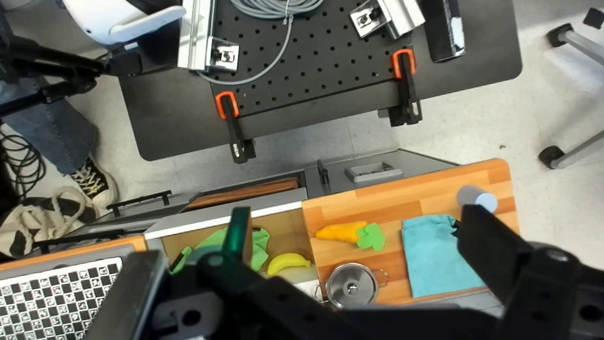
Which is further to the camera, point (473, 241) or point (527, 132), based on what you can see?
point (527, 132)

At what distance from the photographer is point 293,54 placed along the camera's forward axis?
582 millimetres

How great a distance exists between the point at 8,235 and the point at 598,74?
1.97 metres

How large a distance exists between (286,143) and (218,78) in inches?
29.36

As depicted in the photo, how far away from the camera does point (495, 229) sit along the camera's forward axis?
132 mm

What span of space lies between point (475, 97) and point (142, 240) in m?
1.09

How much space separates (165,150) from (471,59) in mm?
489

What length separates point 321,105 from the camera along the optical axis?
600 mm

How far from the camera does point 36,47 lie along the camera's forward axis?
1.444ft

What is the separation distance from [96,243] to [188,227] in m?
0.20

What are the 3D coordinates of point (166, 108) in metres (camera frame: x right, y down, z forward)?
(-0.215, -0.097, 0.609)

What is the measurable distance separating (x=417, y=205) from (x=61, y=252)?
0.74 m

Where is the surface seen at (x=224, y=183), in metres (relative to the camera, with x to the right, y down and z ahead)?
(-0.274, 0.048, 1.359)

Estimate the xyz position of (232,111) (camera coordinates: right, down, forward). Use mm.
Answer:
(-107, -89, 591)

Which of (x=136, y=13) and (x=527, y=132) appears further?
(x=527, y=132)

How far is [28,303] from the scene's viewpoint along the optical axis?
750 mm

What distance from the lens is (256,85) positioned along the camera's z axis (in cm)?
59.1

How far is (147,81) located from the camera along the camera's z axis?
60.4 cm

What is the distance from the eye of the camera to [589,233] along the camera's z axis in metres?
1.34

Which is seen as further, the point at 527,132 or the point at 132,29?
the point at 527,132

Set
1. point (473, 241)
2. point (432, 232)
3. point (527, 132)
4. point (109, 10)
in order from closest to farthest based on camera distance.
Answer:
point (473, 241), point (109, 10), point (432, 232), point (527, 132)

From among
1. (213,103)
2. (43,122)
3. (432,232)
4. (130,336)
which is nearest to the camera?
(130,336)

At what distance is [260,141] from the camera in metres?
1.33
